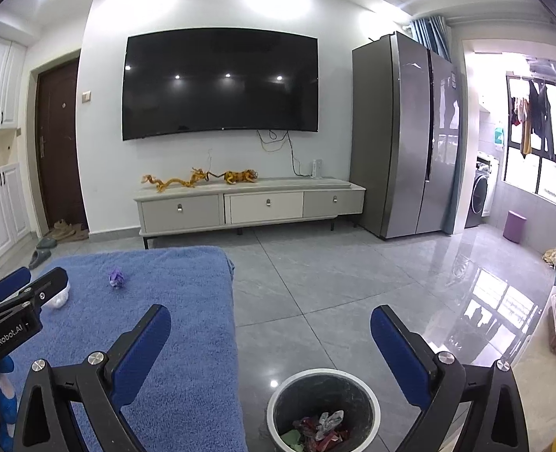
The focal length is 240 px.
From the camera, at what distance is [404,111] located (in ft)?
4.856

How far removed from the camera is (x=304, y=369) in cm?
77.4

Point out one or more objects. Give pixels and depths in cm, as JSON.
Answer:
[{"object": "round trash bin", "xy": [323, 415], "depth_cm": 46.3}]

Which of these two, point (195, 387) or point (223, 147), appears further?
point (223, 147)

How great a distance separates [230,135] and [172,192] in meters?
0.644

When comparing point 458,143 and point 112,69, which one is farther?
point 458,143

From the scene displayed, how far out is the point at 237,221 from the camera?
69.36 inches

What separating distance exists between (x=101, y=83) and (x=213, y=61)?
939 mm

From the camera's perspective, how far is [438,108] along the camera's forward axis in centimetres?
155.6

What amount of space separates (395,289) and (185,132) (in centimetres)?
179.9

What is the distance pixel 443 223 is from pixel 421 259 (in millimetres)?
820

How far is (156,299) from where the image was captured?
41.8cm

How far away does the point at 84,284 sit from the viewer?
1.404 feet

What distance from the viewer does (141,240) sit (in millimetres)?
1741

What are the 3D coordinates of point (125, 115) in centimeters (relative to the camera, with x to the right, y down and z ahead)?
(-113.1, -85.3, 138.6)

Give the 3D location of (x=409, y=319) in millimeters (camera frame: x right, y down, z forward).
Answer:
(667, 459, 1004)

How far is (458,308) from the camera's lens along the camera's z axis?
3.421ft

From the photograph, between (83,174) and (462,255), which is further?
(462,255)
